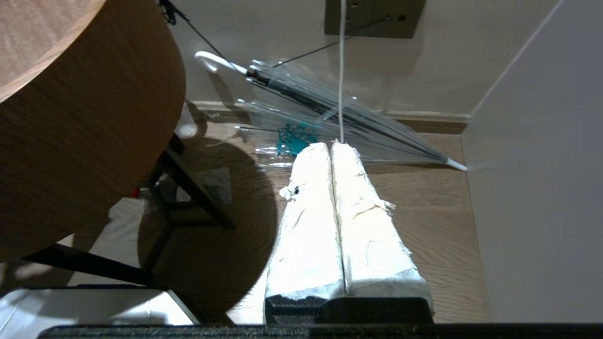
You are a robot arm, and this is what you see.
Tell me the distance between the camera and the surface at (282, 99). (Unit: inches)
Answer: 28.3
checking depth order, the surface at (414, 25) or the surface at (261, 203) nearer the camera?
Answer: surface at (414, 25)
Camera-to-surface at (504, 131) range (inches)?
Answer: 25.5
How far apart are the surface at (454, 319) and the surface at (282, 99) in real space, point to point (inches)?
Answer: 25.2
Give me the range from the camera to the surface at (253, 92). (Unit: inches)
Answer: 29.7
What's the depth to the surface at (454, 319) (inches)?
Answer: 26.4
